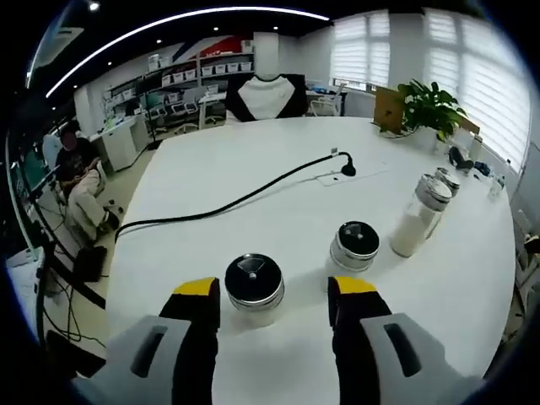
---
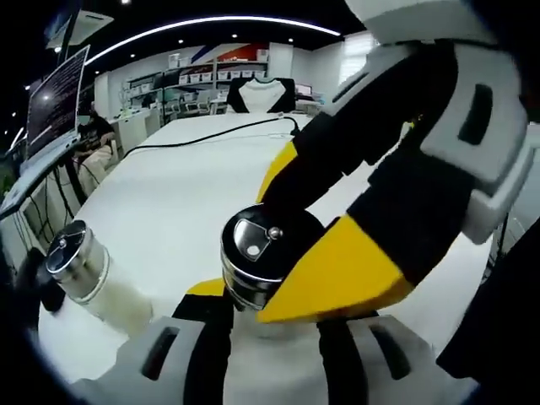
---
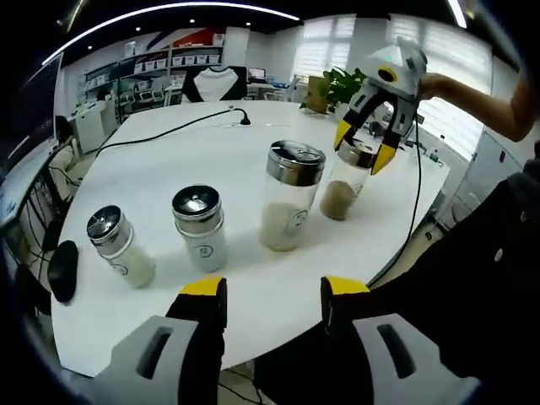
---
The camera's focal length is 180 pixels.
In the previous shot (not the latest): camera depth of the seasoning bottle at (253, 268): 6cm.
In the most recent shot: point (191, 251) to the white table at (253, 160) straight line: 27cm.
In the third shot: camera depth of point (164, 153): 37cm.
